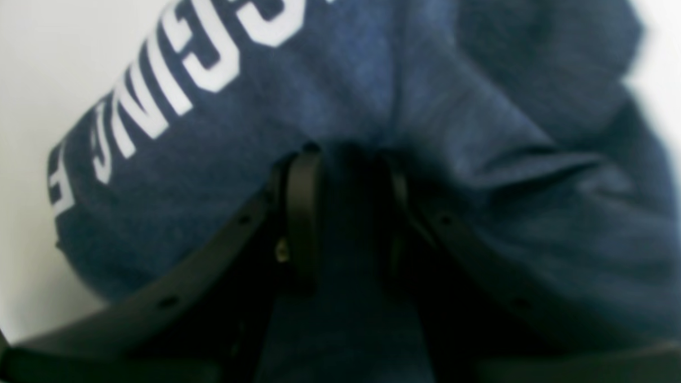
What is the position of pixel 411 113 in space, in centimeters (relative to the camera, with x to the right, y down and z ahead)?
(2.5, -2.7, 10.7)

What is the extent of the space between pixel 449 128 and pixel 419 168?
0.66 inches

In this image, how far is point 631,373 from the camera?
3.9 cm

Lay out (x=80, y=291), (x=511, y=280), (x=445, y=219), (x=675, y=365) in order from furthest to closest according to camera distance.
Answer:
(x=80, y=291) > (x=445, y=219) > (x=511, y=280) > (x=675, y=365)

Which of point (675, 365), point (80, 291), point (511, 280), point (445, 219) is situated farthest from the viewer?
point (80, 291)

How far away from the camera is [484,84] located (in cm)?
10.4

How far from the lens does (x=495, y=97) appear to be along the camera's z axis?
0.103m

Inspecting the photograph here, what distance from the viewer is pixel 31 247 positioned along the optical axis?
0.189 meters

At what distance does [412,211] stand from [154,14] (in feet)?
0.602

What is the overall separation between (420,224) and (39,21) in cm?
26.0

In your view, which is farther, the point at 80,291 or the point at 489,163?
the point at 80,291

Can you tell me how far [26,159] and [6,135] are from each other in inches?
0.90

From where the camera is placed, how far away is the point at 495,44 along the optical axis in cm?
10.5

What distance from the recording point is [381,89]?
0.110 meters

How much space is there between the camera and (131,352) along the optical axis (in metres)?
0.046

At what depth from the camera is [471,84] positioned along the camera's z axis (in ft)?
0.339

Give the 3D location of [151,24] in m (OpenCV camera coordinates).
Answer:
(-0.106, -0.094, 0.174)

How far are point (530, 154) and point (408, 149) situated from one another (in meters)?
0.042

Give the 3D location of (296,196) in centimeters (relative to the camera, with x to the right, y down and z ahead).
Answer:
(-1.3, 0.1, 8.9)

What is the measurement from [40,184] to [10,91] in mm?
64

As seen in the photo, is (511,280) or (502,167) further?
(502,167)

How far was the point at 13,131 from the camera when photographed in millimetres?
192

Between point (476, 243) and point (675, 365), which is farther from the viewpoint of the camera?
point (476, 243)
